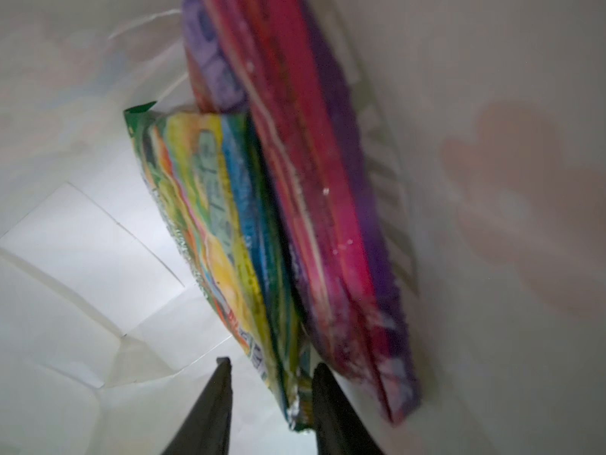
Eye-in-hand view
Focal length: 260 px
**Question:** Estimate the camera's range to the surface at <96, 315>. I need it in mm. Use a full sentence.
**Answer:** The surface at <96, 315> appears at a camera distance of 190 mm.

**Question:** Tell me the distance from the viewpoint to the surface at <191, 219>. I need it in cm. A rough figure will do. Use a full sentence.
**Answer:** Measured from the camera, the surface at <191, 219> is 10 cm away.

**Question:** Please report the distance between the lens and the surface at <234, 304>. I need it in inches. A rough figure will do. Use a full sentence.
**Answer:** The distance from the camera to the surface at <234, 304> is 4 in.

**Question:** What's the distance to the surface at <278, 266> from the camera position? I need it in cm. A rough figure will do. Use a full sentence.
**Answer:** From the lens, the surface at <278, 266> is about 9 cm away.

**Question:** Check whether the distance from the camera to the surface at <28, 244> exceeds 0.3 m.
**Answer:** No

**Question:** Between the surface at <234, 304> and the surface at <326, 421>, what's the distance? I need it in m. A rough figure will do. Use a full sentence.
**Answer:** As the crow flies, the surface at <234, 304> to the surface at <326, 421> is 0.05 m.

